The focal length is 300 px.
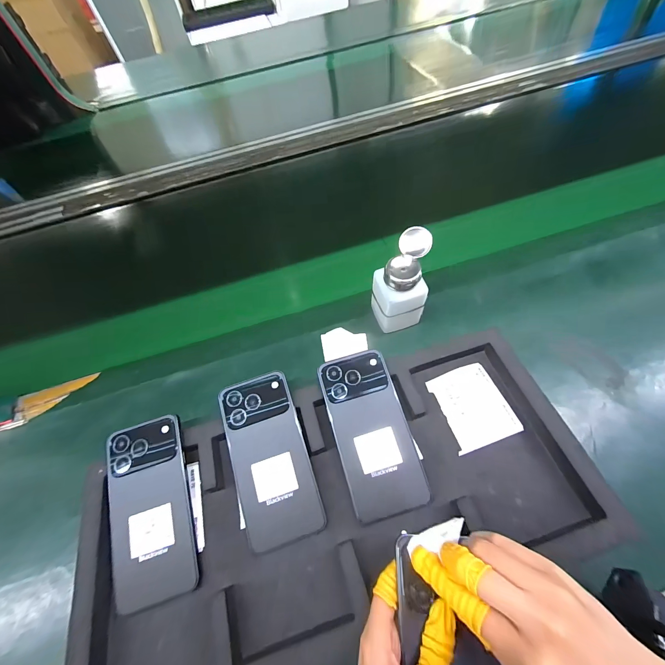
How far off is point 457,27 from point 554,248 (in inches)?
87.52

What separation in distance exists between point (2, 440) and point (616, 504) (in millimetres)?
671

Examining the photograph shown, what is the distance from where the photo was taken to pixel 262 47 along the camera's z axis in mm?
1831

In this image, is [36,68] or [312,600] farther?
[36,68]

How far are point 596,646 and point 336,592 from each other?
179 millimetres

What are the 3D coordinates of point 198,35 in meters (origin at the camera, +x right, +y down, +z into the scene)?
(-0.771, -1.716, 1.737)

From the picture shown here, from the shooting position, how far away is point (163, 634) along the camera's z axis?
26.2 centimetres

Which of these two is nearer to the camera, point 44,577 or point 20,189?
point 44,577

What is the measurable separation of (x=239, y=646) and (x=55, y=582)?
0.204 m

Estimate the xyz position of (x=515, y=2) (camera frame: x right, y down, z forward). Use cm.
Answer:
(83.0, -149.9, 136.7)

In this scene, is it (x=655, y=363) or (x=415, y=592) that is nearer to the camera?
(x=415, y=592)

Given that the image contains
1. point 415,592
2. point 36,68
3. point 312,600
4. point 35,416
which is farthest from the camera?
point 36,68

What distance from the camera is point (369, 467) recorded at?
0.299 metres

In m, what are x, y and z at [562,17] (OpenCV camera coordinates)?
(1.079, -1.479, 1.413)

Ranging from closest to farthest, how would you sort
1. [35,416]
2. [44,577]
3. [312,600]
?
[312,600], [44,577], [35,416]

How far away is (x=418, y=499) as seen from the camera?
11.42 inches

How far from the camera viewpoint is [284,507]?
0.293 meters

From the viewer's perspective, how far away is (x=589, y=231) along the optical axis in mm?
481

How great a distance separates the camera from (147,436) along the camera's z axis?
0.313 meters

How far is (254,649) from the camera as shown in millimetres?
251

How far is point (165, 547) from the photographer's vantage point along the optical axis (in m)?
0.279

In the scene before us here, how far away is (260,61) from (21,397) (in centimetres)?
230.7

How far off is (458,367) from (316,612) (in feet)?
0.914
